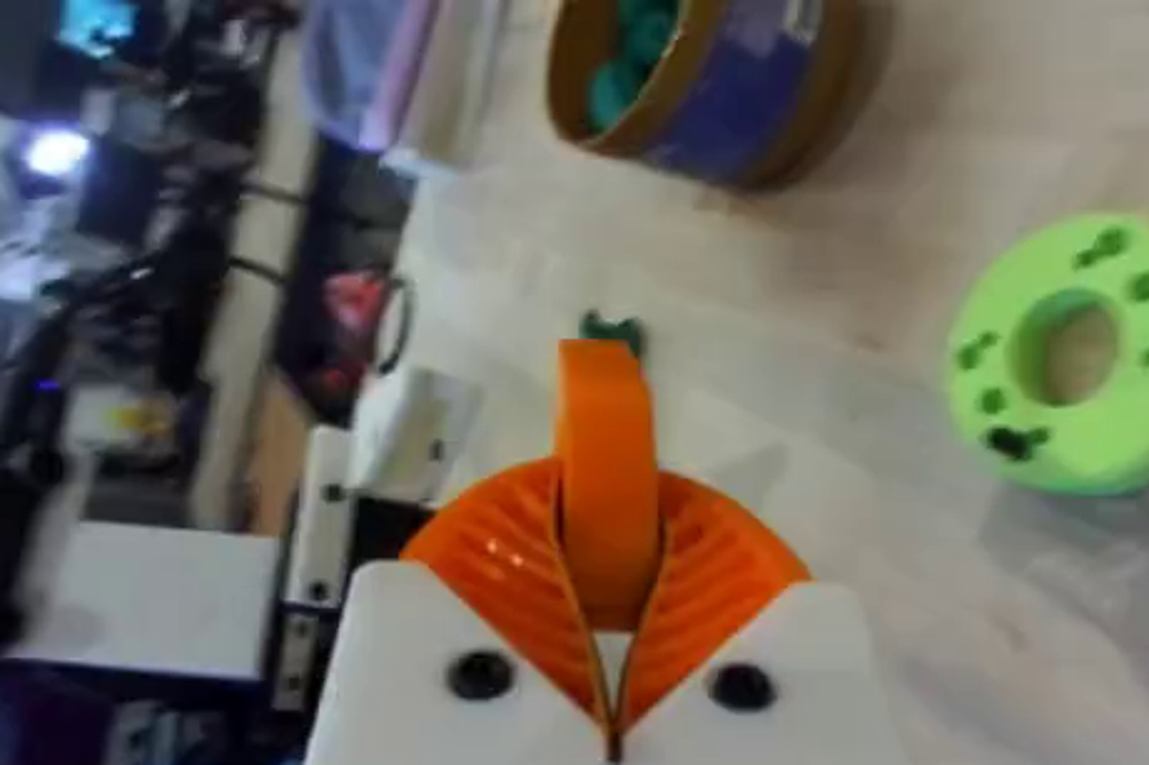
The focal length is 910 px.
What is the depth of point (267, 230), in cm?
243.8
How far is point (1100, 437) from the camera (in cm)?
27.1
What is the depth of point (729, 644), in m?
0.144
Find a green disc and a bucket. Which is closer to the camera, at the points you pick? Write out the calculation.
Green disc: pixel (1112, 444), depth: about 26.8 cm
Bucket: pixel (731, 115), depth: about 40.3 cm
Compare the depths: 26.8 < 40.3
Answer: green disc
